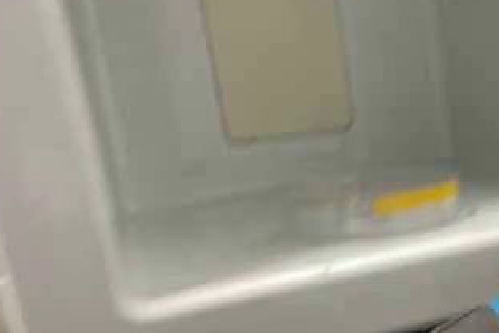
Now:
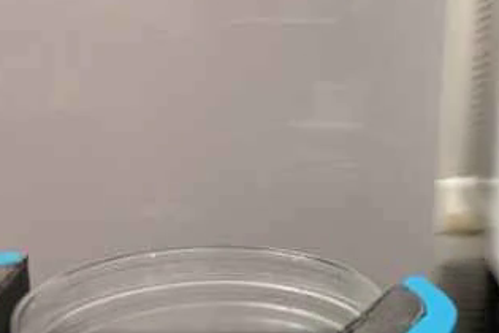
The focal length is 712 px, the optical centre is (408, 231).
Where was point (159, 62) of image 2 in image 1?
out of view
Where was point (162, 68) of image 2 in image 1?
out of view
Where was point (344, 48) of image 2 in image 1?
out of view
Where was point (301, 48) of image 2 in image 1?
out of view
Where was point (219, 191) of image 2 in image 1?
out of view
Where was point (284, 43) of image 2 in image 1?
out of view
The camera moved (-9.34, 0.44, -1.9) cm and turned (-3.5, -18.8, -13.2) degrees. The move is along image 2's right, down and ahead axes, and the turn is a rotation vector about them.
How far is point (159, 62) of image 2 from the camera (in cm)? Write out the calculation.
Same point in image 1: out of view, so can't triangulate
Estimated depth ≈ 31.1 cm
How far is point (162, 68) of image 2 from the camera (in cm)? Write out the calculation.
Same point in image 1: out of view, so can't triangulate
Estimated depth ≈ 31.2 cm
